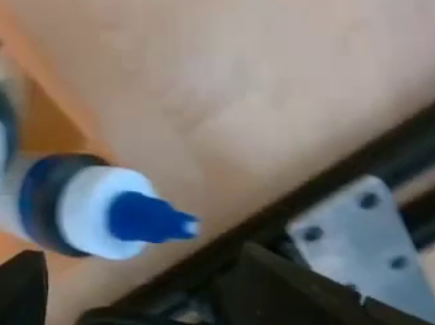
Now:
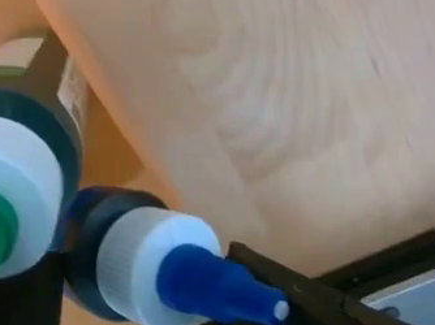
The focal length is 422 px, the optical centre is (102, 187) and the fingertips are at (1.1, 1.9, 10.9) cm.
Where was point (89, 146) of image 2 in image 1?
[34, 122]
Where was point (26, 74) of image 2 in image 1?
out of view
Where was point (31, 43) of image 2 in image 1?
out of view
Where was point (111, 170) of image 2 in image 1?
[60, 142]
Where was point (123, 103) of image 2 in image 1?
[58, 78]
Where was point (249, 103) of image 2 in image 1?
[169, 64]
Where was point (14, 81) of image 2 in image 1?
out of view
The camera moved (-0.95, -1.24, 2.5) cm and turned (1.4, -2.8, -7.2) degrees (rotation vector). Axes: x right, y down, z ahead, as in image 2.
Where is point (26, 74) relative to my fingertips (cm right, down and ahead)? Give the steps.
Match in image 1: out of view, so can't triangulate
Estimated depth ≈ 9.7 cm
Right of the camera = (x - centre x) · depth / focal length = (26 - 102) · 9.7 / 422 = -1.7 cm
Down from the camera = (y - centre y) · depth / focal length = (74 - 187) · 9.7 / 422 = -2.6 cm
From the fingertips = (right, down, depth) - fingertips = (-1.7, -2.6, 9.7) - (1.1, 1.9, 10.9) = (-2.8, -4.5, -1.2) cm
Is that point where the fingertips would close? no
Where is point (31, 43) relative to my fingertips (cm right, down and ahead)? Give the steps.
Match in image 1: out of view, so can't triangulate
Estimated depth ≈ 13.2 cm
Right of the camera = (x - centre x) · depth / focal length = (31 - 102) · 13.2 / 422 = -2.2 cm
Down from the camera = (y - centre y) · depth / focal length = (43 - 187) · 13.2 / 422 = -4.5 cm
From the fingertips = (right, down, depth) - fingertips = (-2.2, -4.5, 13.2) - (1.1, 1.9, 10.9) = (-3.3, -6.4, 2.3) cm
Is that point where the fingertips would close? no
